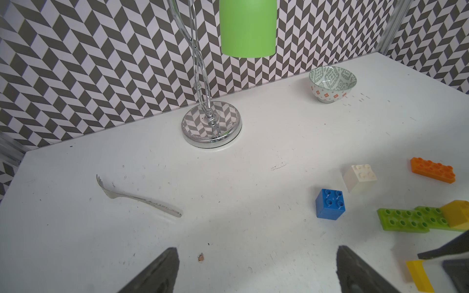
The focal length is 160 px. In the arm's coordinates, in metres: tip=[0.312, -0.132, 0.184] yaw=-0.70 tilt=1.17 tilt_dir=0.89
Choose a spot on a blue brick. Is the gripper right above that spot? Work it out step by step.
Blue brick: at (329, 199)
Spot straight below the gripper: (251, 279)
Offset right in the image: about 0.121 m
Offset up in the image: about 0.090 m
Image right, in the arm's axes = (cos(yaw), sin(yaw)) = (cos(-0.70), sin(-0.70)) = (0.765, -0.644)
Image up, in the arm's axes = (-sin(yaw), cos(yaw)) = (0.644, 0.765)
Move = offset right * image right + offset up * image up = 0.121 * (0.765, -0.644) + 0.090 * (0.644, 0.765) = (0.151, -0.009) m
Target = tip + move = (0.312, -0.132) + (0.151, -0.009) = (0.463, -0.141) m
Distance to move = sqrt(0.151^2 + (-0.009)^2) = 0.151 m
Lined up (within 0.02 m)? 0.151 >= 0.02, so no
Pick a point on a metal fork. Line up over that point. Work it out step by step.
Metal fork: at (113, 194)
Spot straight below the gripper: (251, 279)
Offset right in the image: about -0.250 m
Offset up in the image: about 0.118 m
Image right, in the arm's axes = (cos(yaw), sin(yaw)) = (cos(-0.70), sin(-0.70)) = (0.765, -0.644)
Image up, in the arm's axes = (-sin(yaw), cos(yaw)) = (0.644, 0.765)
Move = offset right * image right + offset up * image up = -0.250 * (0.765, -0.644) + 0.118 * (0.644, 0.765) = (-0.115, 0.251) m
Target = tip + move = (0.312, -0.132) + (-0.115, 0.251) = (0.197, 0.119) m
Distance to move = sqrt((-0.115)^2 + 0.251^2) = 0.276 m
Lined up before moving (within 0.02 m)? 0.276 >= 0.02, so no
